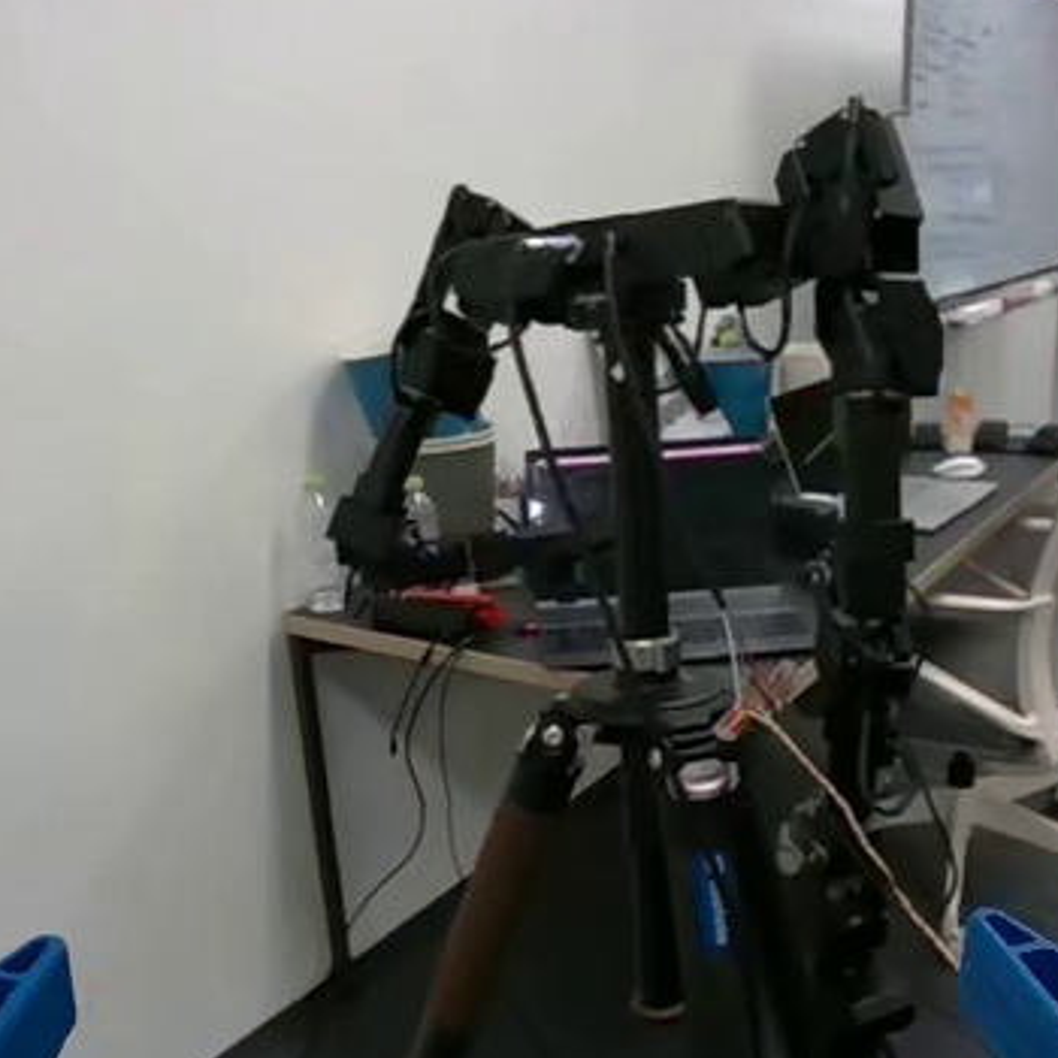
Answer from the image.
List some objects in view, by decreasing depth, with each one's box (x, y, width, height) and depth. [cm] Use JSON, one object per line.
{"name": "white computer mouse", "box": [931, 453, 54, 28], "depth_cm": 237.4}
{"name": "laptop", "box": [771, 381, 227, 154], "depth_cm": 224.7}
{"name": "clear plastic bottle", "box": [296, 475, 49, 139], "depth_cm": 188.1}

